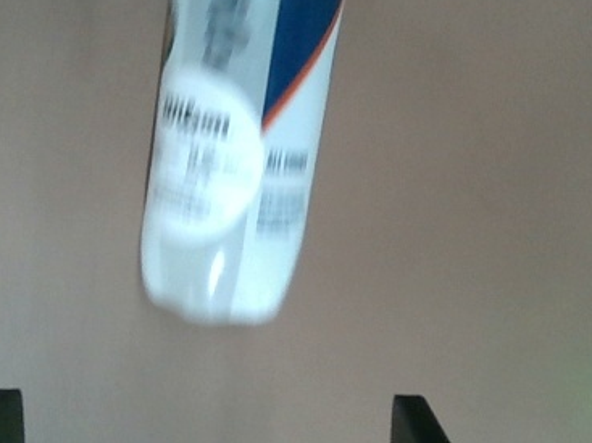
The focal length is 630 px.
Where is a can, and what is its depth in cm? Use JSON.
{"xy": [254, 76], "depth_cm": 24.7}
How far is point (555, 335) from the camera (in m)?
0.430
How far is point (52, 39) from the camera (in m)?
0.288
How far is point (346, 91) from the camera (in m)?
0.339
